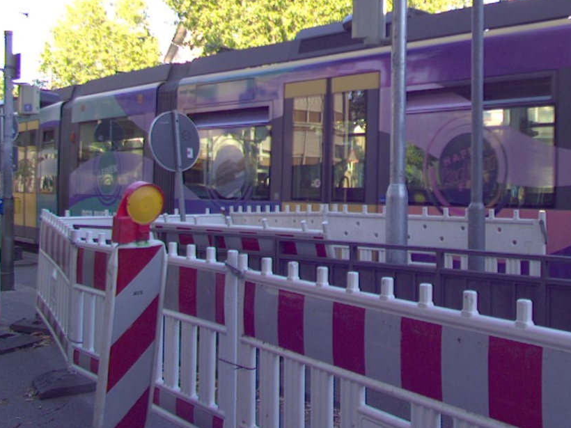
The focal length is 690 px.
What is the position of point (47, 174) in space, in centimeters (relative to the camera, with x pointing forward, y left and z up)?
(1374, 449, 76)

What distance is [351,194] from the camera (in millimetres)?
7856

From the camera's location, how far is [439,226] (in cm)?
610

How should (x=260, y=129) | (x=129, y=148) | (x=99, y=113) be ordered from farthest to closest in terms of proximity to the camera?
(x=99, y=113) → (x=129, y=148) → (x=260, y=129)

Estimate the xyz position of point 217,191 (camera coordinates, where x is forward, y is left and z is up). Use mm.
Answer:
(9608, 908, 307)

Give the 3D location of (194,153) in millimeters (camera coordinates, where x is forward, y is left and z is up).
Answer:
(7319, 927, 621)

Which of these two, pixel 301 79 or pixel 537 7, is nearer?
pixel 537 7

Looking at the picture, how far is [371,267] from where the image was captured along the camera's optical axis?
648 cm

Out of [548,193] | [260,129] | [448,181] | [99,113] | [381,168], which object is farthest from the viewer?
[99,113]

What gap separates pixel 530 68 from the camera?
6237mm

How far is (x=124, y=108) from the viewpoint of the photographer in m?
11.3

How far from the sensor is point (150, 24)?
64243 mm

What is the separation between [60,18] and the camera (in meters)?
67.5

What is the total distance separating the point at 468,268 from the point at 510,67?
193 cm

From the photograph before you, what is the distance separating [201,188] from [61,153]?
15.1ft

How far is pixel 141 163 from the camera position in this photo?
36.1ft

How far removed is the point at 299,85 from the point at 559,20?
3271mm

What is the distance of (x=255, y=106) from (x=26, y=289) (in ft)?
12.7

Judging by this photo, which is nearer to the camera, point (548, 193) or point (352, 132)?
point (548, 193)

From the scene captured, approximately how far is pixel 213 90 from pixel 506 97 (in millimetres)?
4158

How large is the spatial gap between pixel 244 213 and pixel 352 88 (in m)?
1.95

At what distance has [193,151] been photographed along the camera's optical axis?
7.30 metres

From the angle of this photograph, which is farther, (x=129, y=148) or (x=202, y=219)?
(x=129, y=148)
